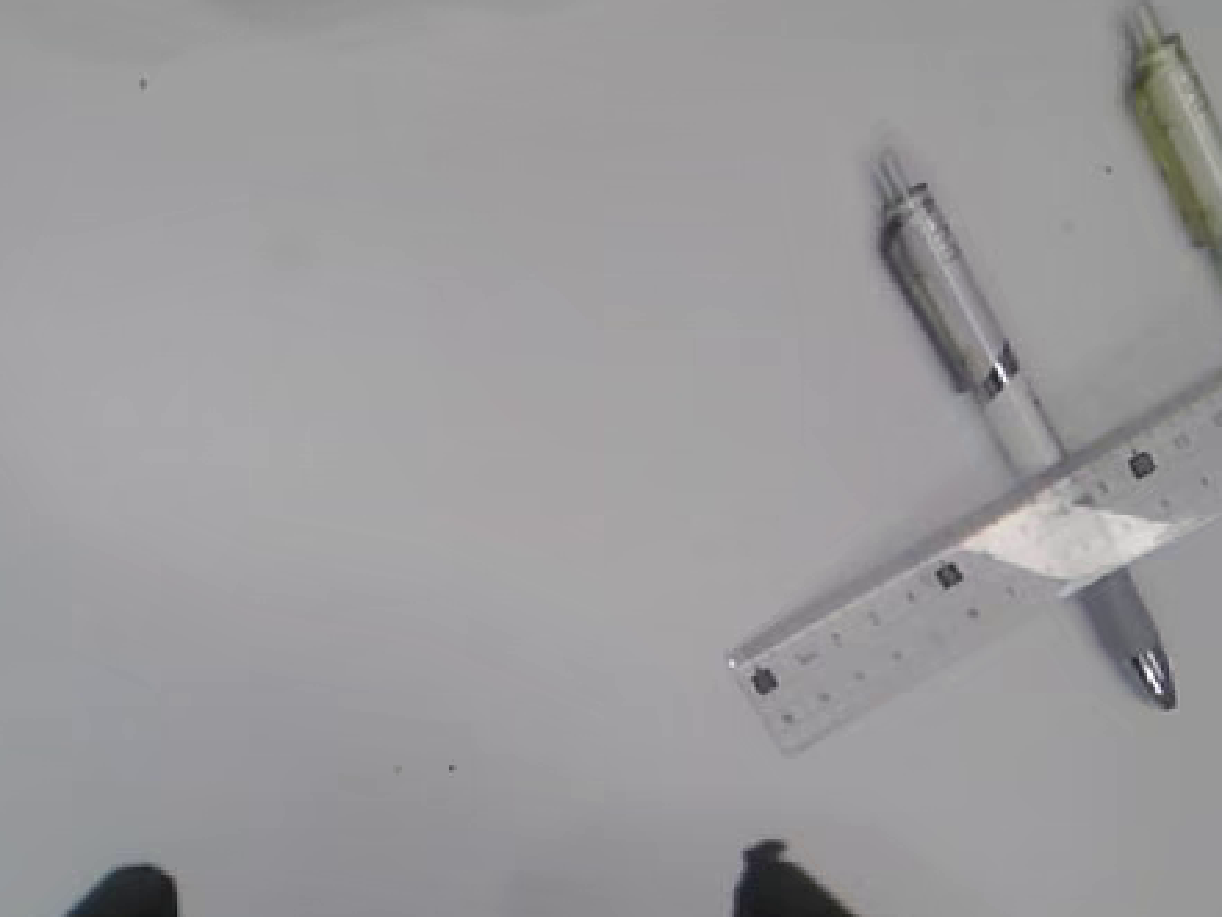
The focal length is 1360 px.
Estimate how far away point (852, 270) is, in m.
0.33
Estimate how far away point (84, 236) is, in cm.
32.4
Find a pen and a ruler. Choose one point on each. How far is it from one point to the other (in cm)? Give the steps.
Pen: at (921, 253), depth ≈ 32.0 cm
Ruler: at (1167, 469), depth ≈ 31.7 cm
Offset across the image ≈ 7.5 cm
Depth offset = 32.0 - 31.7 = 0.3 cm
Straight-line distance = sqrt(offset across the image^2 + depth offset^2) = sqrt(7.5^2 + 0.3^2) = 7.5 cm
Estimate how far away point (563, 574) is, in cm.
32.7
